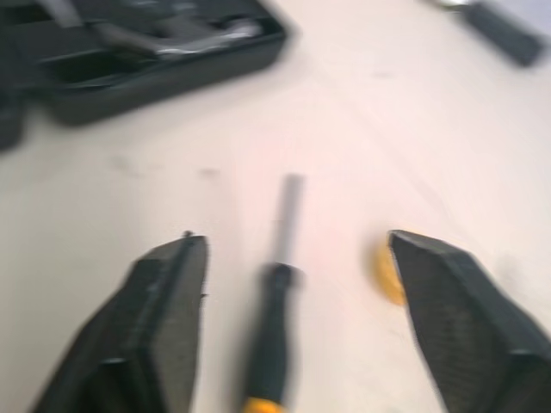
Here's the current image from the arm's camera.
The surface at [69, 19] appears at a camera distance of 210 mm.
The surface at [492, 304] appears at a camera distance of 62 mm.
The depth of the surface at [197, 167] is 209 mm.
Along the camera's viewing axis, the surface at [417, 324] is 84 mm out.
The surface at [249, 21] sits 268 mm from the camera.
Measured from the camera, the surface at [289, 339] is 160 mm away.
